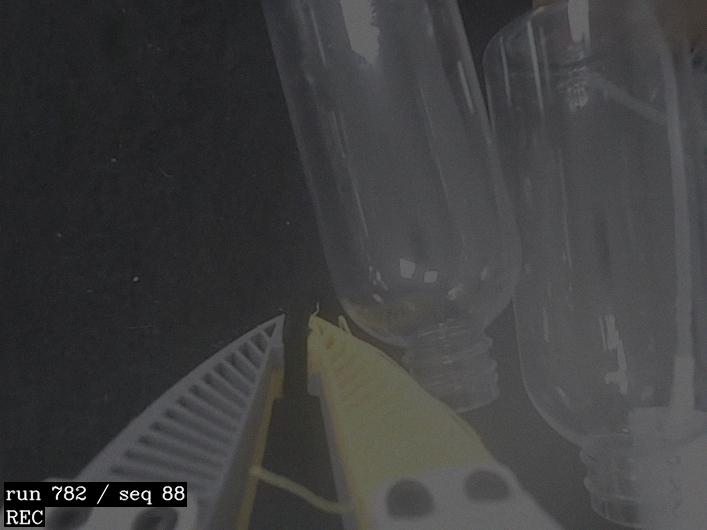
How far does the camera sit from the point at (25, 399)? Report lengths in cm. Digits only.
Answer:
13.4
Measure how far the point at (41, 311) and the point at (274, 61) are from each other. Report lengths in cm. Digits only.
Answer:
9.3
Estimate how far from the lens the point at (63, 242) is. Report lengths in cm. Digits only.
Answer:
13.7
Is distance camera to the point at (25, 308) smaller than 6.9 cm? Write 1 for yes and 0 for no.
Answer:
0
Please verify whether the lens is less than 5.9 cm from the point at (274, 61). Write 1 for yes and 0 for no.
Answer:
0
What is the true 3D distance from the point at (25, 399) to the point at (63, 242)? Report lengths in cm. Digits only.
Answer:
4.3
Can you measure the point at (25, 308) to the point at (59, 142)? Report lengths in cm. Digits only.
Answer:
4.6
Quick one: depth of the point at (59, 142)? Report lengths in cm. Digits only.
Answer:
13.9
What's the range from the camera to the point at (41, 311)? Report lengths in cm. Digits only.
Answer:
13.6
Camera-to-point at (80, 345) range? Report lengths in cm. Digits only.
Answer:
13.5
